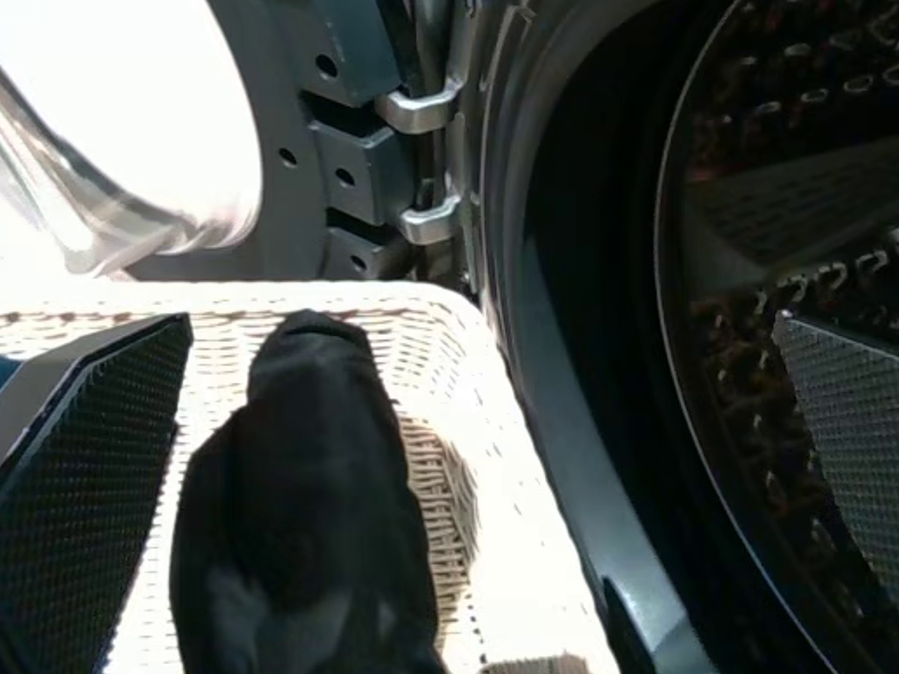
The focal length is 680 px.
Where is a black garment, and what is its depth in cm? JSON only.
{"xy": [304, 498], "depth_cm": 27.7}
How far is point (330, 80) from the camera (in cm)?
27.0
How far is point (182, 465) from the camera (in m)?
0.328
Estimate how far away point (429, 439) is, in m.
0.352
